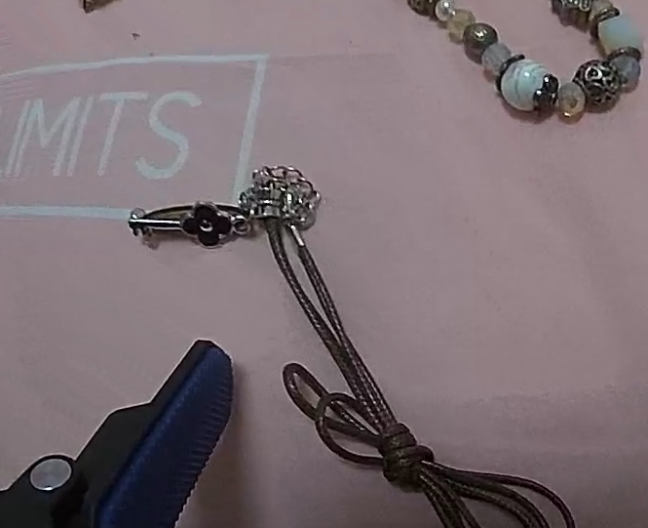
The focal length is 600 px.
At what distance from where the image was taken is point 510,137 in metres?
0.130

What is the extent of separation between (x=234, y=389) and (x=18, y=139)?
0.335 feet

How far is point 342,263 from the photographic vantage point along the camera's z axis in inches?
5.17

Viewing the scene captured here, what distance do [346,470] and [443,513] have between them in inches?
0.86

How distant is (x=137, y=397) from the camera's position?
13.4 centimetres

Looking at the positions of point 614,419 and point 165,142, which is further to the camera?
point 165,142

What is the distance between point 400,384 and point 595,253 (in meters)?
0.050

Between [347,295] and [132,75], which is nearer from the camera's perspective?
[347,295]

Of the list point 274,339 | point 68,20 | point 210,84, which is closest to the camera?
point 274,339

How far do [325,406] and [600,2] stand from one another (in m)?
0.115

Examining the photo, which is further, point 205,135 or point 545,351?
point 205,135

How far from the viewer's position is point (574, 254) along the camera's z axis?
120 mm

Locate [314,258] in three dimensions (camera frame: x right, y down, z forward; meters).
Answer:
(-0.002, -0.001, 0.133)

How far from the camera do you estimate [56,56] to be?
0.168m

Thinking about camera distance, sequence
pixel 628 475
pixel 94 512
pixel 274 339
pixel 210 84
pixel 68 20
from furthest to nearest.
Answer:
pixel 68 20, pixel 210 84, pixel 274 339, pixel 628 475, pixel 94 512

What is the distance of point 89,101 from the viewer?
15.9 centimetres

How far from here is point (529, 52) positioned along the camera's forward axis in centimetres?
13.3

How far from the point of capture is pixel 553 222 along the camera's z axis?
12.3 cm

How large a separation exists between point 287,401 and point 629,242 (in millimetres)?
81

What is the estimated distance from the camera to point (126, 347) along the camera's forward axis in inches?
5.43

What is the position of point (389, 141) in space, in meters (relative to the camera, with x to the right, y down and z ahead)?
(0.015, -0.028, 0.136)

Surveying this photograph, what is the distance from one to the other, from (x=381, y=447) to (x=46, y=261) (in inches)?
3.87

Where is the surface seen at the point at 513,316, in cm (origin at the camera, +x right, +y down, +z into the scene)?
(3.9, 1.1, 12.0)
